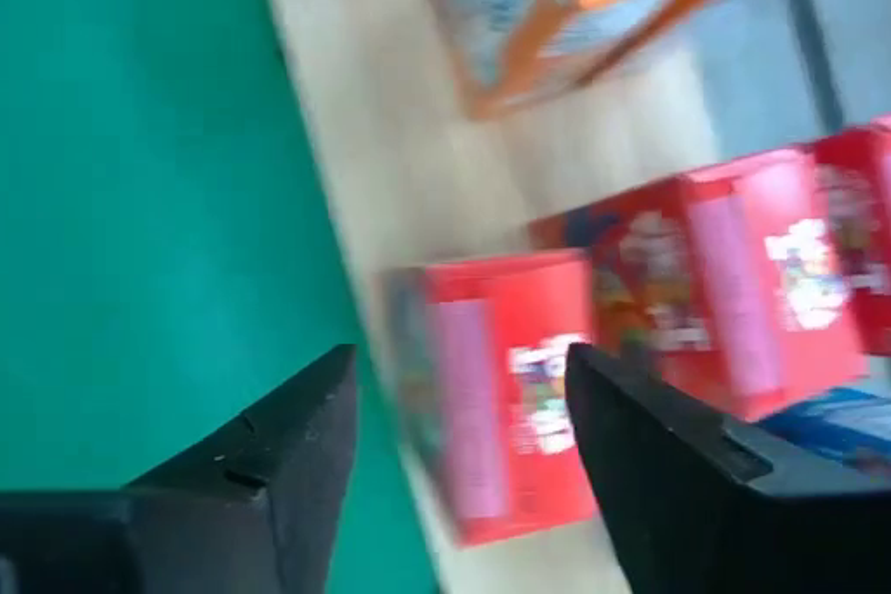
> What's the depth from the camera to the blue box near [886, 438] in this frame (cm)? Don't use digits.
Eighteen centimetres.
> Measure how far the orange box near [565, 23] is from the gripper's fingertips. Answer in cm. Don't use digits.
Eleven centimetres.
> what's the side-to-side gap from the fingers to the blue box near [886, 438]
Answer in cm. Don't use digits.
Right by fourteen centimetres.
